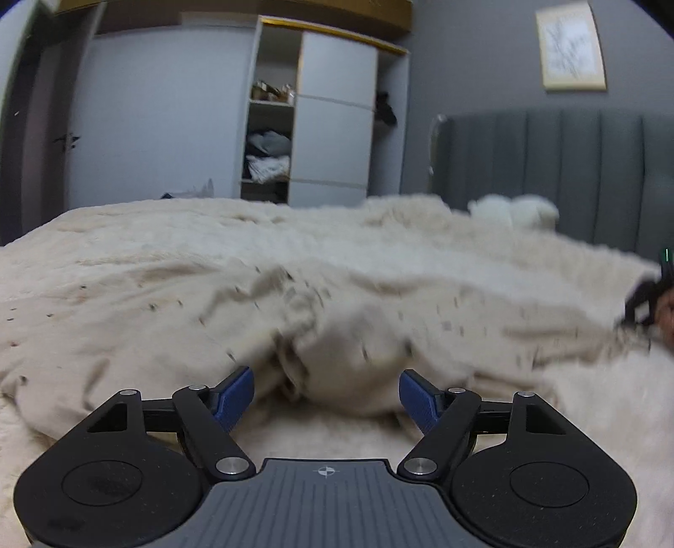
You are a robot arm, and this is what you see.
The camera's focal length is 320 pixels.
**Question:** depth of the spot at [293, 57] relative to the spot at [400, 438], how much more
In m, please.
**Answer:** 1.9 meters

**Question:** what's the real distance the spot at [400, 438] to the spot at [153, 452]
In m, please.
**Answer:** 0.2 meters

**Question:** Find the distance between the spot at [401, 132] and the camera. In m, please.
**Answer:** 2.4 meters

